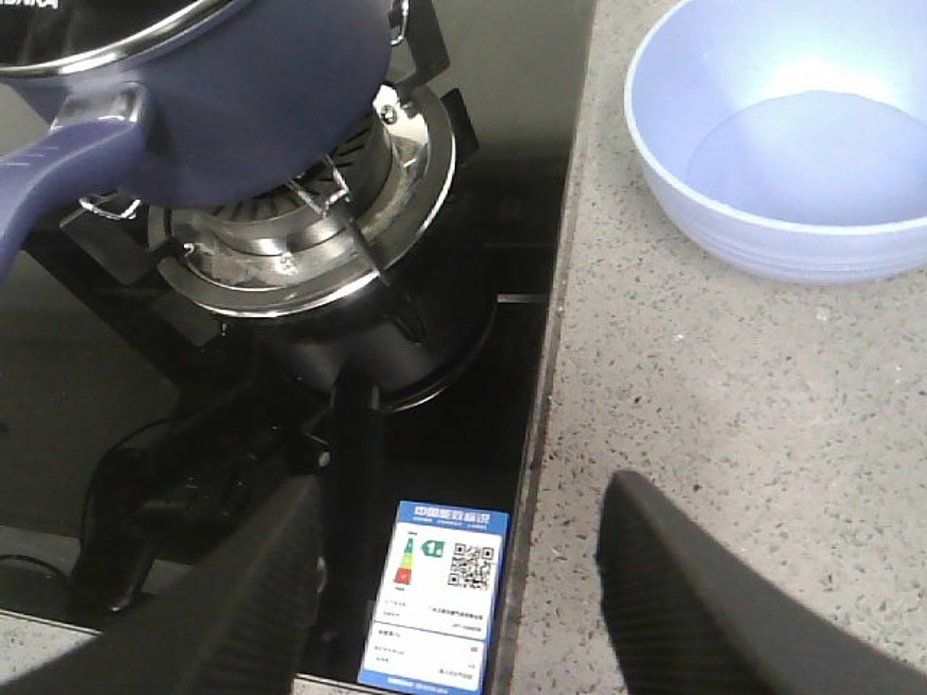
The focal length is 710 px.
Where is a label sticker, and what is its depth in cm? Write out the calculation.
Pixel: (429, 636)
Edges: (380, 591), (493, 609)
Apparent size = sqrt((493 - 380)**2 + (609 - 591)**2) = 114 px
Actual size ~ 4.4 cm
Distance = focal length * actual size / apparent size = 710 * 4.4 / 114 = 27.4 cm
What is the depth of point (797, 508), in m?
0.256
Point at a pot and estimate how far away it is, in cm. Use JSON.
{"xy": [178, 104], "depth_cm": 26.6}
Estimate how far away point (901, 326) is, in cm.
28.1
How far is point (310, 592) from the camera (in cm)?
10.5
